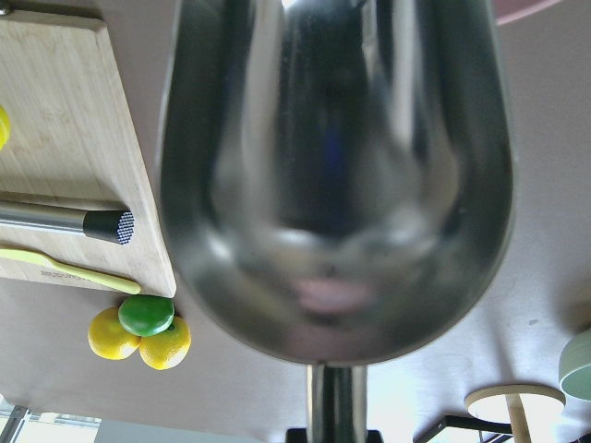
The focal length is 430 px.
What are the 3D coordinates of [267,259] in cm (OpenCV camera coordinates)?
(-0.8, 1.1, 12.2)

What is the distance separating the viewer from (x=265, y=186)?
0.124 metres

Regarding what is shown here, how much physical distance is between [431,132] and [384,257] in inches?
1.65

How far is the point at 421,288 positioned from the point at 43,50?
0.288 metres

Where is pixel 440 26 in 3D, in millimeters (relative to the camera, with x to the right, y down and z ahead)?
(46, -62, 135)

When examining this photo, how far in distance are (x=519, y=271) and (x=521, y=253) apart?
0.102 ft

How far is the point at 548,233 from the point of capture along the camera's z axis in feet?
1.274

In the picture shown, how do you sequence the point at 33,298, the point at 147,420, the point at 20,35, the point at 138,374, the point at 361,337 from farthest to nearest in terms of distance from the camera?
the point at 147,420 > the point at 138,374 > the point at 33,298 > the point at 20,35 > the point at 361,337

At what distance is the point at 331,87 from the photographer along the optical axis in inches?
4.97

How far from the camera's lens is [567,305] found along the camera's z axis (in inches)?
18.60

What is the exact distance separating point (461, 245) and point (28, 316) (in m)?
0.684

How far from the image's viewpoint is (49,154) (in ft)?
1.155

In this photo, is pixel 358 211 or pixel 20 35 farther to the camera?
pixel 20 35

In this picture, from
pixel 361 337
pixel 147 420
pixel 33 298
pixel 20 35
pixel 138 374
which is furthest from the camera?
pixel 147 420

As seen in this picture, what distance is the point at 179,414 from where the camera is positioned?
3.060 feet

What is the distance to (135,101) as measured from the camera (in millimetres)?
323

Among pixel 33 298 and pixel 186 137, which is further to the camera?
pixel 33 298

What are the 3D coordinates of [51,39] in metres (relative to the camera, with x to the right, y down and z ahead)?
(-0.158, -0.117, 0.274)

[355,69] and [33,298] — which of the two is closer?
[355,69]

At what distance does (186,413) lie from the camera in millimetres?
915

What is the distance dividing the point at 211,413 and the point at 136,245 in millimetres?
594

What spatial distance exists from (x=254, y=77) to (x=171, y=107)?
0.095 feet

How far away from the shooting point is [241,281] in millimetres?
123
